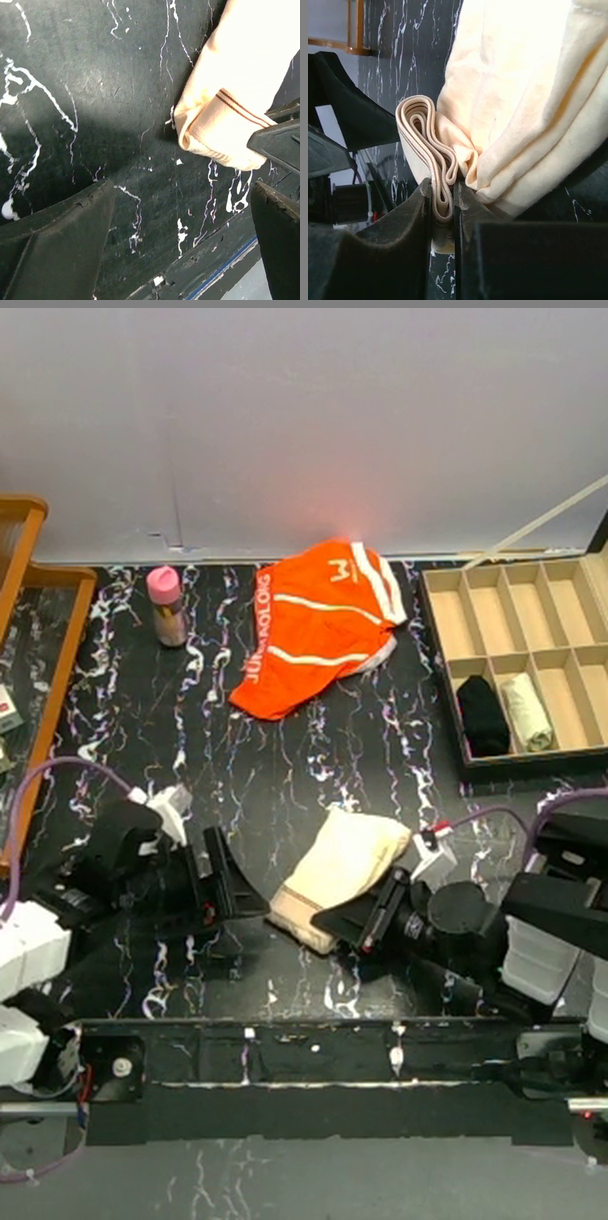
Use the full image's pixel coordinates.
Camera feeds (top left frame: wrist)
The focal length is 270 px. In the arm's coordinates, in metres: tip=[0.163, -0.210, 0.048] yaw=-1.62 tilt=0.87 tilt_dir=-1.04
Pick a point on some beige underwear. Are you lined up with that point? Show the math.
Beige underwear: at (237, 94)
Going straight down, the gripper lands at: (143, 163)
Gap right in the image ≈ 0.066 m
Gap up in the image ≈ 0.036 m
Image right, in the arm's axes = (cos(yaw), sin(yaw)) = (cos(-1.62), sin(-1.62)) = (-0.049, -0.999)
Image up, in the arm's axes = (-sin(yaw), cos(yaw)) = (0.999, -0.049)
Move = gap right × image right + gap up × image up = 0.066 × (-0.049, -0.999) + 0.036 × (0.999, -0.049) = (0.033, -0.068) m
Target = tip + move = (0.163, -0.210) + (0.033, -0.068) = (0.196, -0.278) m
Length of the move = √(0.033² + (-0.068)²) = 0.076 m
Lined up (within 0.02 m)? 0.076 ≥ 0.02, so no
